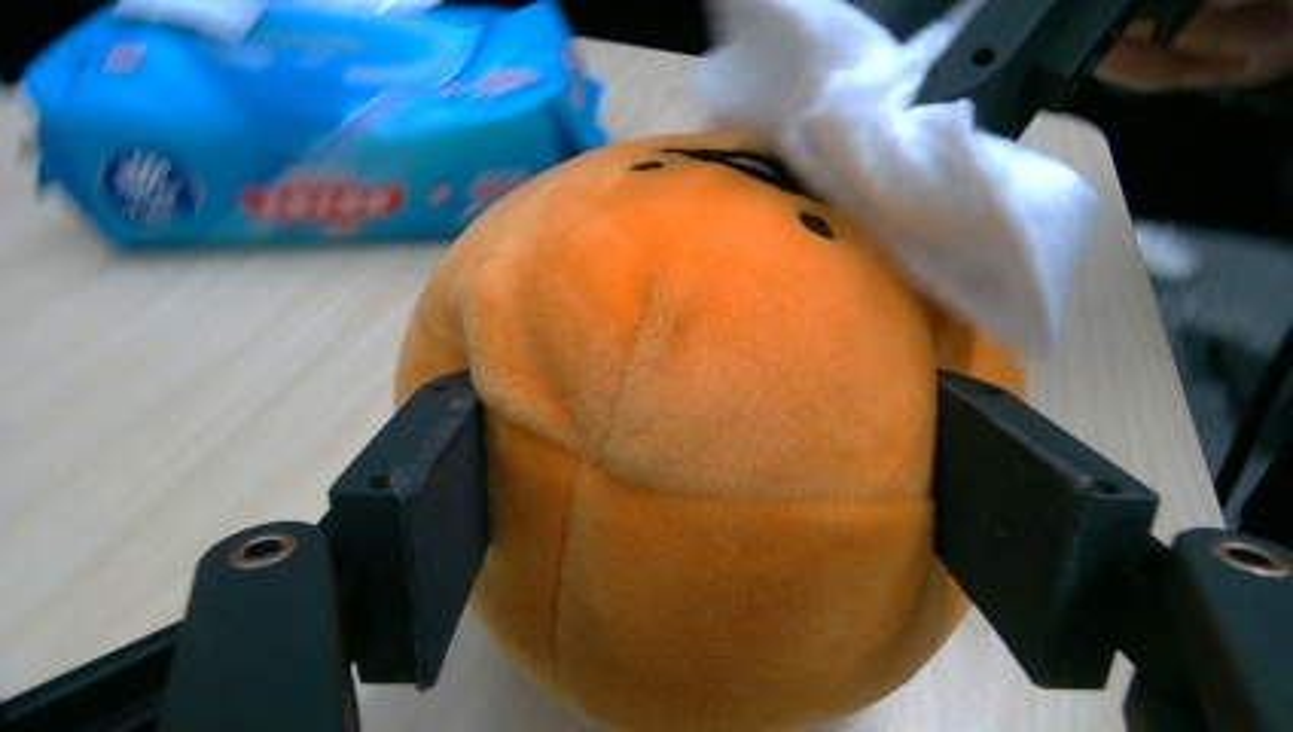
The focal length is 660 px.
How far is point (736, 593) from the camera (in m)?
0.077
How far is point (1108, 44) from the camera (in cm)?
9.6
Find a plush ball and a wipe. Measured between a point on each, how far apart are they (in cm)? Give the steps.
Plush ball: at (702, 346), depth ≈ 7.6 cm
Wipe: at (980, 211), depth ≈ 8.5 cm
Offset in the image plane ≈ 4.1 cm
Depth offset = 8.5 - 7.6 = 0.9 cm
Distance = sqrt(offset in the image plane^2 + depth offset^2) = sqrt(4.1^2 + 0.9^2) = 4.2 cm
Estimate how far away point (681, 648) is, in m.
0.080
